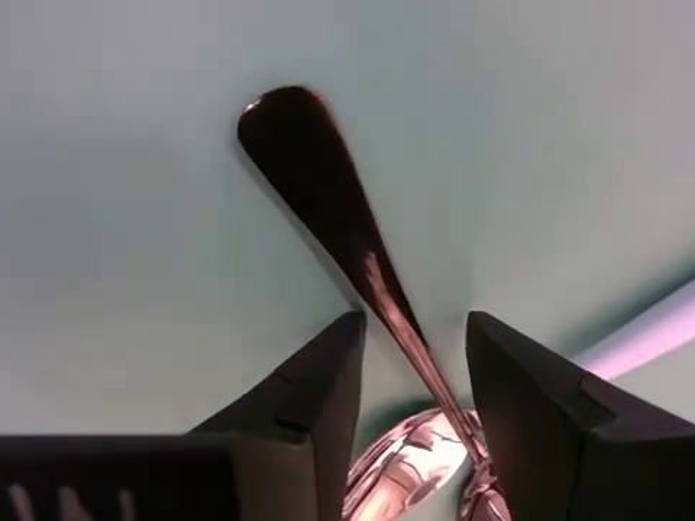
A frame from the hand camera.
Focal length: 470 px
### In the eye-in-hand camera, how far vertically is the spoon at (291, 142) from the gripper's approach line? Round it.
Go 5 centimeters up.

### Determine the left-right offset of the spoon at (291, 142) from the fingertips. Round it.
About 3 centimeters left.

